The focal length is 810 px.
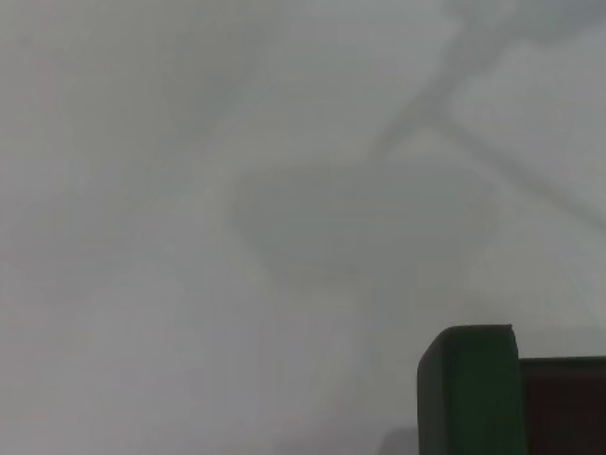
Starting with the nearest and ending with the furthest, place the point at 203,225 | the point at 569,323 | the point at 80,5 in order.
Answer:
the point at 569,323 < the point at 203,225 < the point at 80,5

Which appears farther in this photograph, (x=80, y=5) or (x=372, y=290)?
(x=80, y=5)

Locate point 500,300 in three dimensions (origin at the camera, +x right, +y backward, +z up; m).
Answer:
(0.073, -0.304, -0.027)

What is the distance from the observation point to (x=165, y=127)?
0.381 m

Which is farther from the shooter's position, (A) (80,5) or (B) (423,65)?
(A) (80,5)

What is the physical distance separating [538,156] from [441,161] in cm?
3.8

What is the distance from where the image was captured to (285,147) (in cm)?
35.6

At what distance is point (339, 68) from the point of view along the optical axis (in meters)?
0.365

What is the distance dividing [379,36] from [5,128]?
0.193m

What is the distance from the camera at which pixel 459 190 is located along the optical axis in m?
0.329

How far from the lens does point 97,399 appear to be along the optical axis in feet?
1.075

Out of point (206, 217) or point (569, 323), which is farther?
point (206, 217)

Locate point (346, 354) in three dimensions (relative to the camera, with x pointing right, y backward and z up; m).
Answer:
(0.016, -0.310, -0.049)

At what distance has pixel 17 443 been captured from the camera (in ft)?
1.074

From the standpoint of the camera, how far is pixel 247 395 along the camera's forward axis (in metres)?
0.312

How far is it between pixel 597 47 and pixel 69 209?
24.2cm

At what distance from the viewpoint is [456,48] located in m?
0.355

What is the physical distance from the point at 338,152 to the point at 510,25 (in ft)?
0.304

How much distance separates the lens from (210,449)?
1.005 ft

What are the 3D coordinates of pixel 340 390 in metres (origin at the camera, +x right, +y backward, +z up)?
(0.014, -0.304, -0.061)

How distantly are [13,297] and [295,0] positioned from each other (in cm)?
19.1

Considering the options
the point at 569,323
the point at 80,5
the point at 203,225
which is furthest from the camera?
the point at 80,5

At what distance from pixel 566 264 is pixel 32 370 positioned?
8.68 inches
